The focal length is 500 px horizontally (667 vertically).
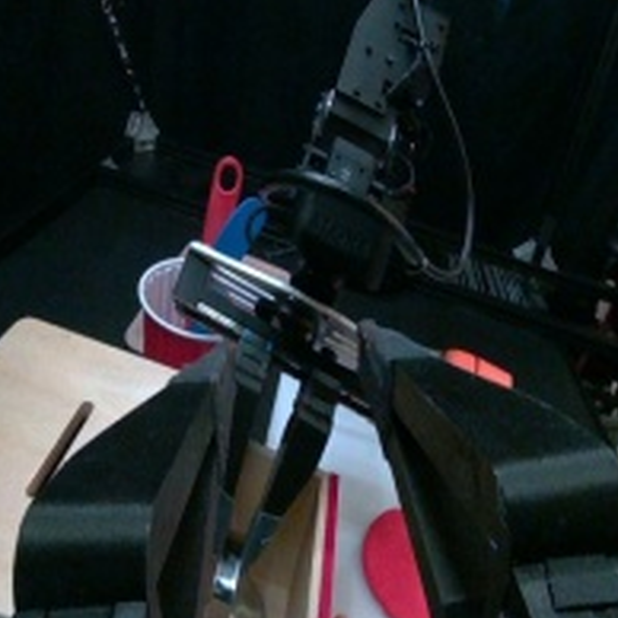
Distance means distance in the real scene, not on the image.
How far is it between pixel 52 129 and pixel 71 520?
0.619 metres

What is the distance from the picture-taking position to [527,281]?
29.77 inches

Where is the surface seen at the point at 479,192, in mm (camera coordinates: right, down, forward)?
(276, -142, 811)

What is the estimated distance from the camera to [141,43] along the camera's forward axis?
758mm

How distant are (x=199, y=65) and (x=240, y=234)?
523 millimetres

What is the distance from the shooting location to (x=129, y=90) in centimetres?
74.8

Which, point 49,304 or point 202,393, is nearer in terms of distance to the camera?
point 202,393

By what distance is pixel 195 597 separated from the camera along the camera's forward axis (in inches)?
4.08

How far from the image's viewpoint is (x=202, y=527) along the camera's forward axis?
0.367 feet

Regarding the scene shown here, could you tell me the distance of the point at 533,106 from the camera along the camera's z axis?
75.9cm

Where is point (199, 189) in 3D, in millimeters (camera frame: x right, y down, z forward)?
(-164, -133, 730)

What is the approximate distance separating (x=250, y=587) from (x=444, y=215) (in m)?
0.615

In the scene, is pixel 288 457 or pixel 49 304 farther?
pixel 49 304

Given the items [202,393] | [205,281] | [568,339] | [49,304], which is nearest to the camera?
[202,393]

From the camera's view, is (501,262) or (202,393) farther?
(501,262)

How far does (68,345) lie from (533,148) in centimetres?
72.3

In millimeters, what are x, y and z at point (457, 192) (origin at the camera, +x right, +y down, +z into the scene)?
(239, -141, 807)

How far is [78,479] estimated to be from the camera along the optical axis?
0.080 metres

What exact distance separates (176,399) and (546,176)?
0.813 metres

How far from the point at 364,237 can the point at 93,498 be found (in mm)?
186

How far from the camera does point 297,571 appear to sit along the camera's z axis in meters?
0.297

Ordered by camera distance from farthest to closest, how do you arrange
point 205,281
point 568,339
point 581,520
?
point 568,339, point 205,281, point 581,520

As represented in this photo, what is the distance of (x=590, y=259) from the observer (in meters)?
0.767
